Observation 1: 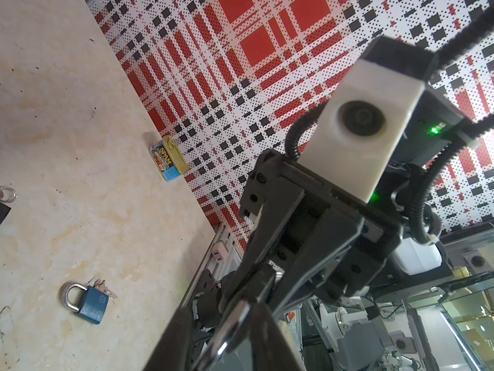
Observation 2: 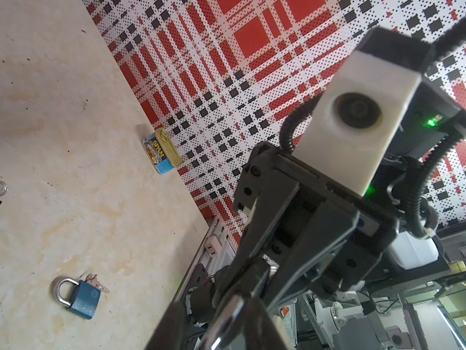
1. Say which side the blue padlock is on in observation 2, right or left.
left
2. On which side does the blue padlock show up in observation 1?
left
